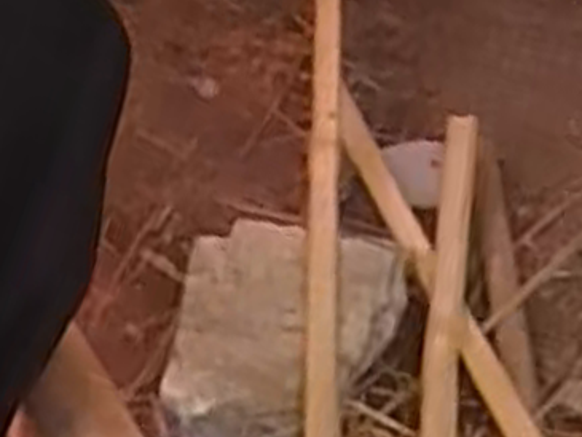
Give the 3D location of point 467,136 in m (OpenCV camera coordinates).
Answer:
(0.157, -0.073, 1.119)

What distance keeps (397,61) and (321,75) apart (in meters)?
0.261

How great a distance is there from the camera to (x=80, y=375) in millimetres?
562

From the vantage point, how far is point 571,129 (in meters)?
1.256

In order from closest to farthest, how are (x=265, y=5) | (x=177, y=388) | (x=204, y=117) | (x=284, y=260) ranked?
(x=177, y=388) < (x=284, y=260) < (x=204, y=117) < (x=265, y=5)

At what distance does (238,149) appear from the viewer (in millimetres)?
1188

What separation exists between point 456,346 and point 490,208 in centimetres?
18.4

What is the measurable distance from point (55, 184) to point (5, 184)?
18mm

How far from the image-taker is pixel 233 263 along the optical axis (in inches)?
37.86

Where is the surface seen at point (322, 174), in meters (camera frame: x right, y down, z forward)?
(0.025, -0.034, 1.003)

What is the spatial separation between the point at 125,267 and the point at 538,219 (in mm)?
358

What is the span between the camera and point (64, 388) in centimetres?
55.2

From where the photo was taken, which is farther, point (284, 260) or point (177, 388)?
point (284, 260)

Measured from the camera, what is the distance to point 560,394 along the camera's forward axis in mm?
955

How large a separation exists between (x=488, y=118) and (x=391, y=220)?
28.3 cm

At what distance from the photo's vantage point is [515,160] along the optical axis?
1.249 m

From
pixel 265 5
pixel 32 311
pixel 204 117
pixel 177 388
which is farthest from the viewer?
pixel 265 5

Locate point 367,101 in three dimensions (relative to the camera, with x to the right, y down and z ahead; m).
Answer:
(0.078, -0.119, 1.287)

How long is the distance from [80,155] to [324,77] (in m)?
0.622

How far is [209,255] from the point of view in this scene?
968 millimetres

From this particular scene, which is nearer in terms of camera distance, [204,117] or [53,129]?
[53,129]

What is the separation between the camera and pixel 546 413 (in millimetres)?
934

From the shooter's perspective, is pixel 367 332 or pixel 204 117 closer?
pixel 367 332
